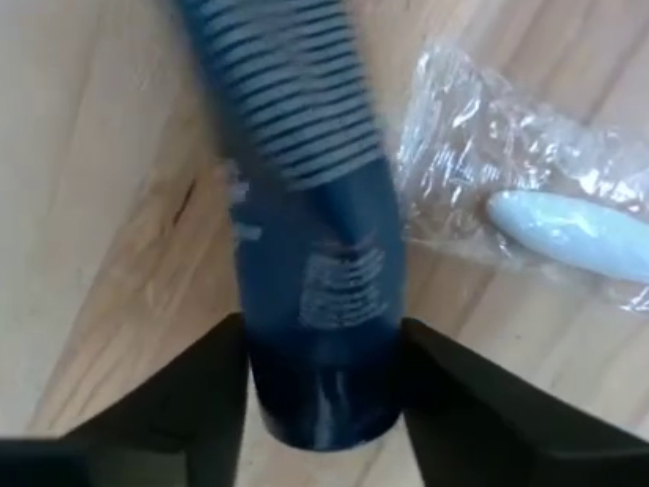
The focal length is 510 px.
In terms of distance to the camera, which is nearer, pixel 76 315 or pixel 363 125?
pixel 363 125

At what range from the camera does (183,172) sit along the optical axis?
10.4 centimetres

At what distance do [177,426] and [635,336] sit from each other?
0.108 metres

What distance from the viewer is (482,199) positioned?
0.110 meters

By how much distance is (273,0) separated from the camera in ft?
0.253

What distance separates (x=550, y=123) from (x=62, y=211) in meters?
0.103

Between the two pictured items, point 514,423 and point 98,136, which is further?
point 98,136

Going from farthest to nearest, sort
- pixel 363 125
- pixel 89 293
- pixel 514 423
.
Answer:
pixel 89 293
pixel 363 125
pixel 514 423

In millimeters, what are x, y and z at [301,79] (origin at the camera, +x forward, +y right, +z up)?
(80, -4, 26)

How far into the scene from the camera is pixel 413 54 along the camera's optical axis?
0.102 meters

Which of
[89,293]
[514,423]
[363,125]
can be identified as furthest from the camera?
[89,293]

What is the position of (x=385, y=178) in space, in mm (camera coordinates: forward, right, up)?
(89, 10, 11)

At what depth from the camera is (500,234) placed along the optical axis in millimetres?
112

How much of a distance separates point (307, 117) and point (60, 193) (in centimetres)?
5.8

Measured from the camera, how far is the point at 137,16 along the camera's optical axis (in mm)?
96

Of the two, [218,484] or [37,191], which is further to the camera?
[37,191]

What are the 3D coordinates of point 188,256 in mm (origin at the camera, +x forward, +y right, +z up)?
(108, -30, -3)

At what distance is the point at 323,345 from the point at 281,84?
0.044m

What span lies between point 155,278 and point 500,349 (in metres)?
0.079

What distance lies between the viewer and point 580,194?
0.367ft

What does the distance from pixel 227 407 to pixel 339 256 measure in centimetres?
3.0

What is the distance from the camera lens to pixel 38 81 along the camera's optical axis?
0.316 feet

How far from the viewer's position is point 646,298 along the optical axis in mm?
116
